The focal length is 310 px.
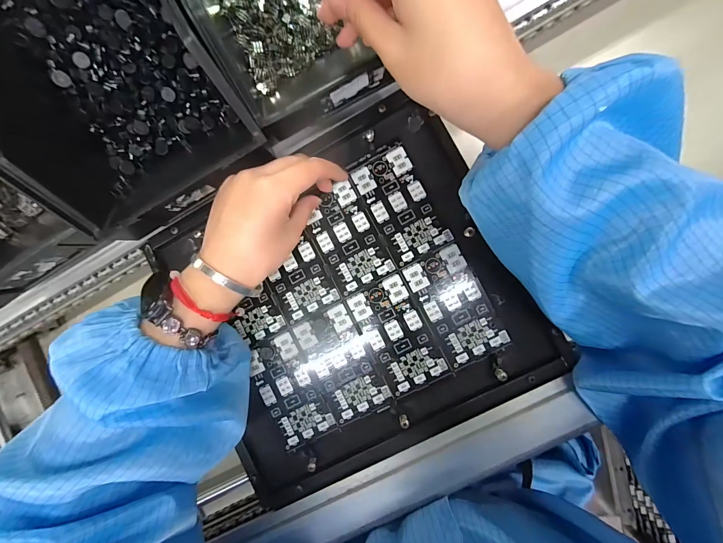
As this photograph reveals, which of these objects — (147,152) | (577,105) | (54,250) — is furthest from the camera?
(147,152)

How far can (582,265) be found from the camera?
0.19 metres

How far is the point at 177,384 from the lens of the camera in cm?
19.5

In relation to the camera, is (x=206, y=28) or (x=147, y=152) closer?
(x=206, y=28)

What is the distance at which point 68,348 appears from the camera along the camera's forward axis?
0.20m

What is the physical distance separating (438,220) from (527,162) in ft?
0.43

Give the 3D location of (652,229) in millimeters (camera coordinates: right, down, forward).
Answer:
(149, -22, 158)

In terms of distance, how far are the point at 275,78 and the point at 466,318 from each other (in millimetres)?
254

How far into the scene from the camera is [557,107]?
5.15 inches

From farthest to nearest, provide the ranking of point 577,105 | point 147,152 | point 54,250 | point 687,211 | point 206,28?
point 147,152 → point 54,250 → point 206,28 → point 687,211 → point 577,105

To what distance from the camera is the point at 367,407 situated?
27.5cm

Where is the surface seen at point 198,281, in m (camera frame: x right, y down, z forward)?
(-0.111, 0.007, 0.209)

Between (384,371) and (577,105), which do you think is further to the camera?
(384,371)

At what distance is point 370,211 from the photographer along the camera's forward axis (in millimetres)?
277

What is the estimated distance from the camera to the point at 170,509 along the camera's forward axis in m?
0.22

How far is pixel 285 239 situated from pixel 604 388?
9.76 inches

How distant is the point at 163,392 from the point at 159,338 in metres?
0.03

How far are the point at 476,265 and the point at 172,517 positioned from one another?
0.982ft

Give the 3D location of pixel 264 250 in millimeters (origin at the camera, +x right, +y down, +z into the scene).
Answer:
(-68, -14, 215)

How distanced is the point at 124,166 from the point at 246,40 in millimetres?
153

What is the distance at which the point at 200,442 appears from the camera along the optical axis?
0.22 metres

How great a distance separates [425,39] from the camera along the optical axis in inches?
5.60

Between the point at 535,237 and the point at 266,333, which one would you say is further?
the point at 266,333
